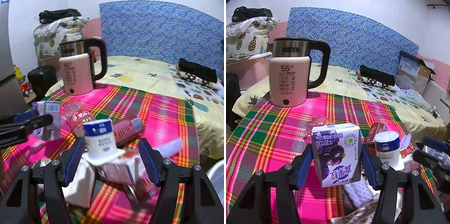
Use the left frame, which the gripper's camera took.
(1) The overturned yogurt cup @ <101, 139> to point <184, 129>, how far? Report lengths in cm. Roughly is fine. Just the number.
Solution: 25
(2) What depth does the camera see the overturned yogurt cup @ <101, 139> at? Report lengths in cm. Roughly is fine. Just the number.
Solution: 16
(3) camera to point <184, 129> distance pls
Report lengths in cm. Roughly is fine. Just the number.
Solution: 27
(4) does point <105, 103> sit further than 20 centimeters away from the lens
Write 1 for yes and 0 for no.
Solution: 1
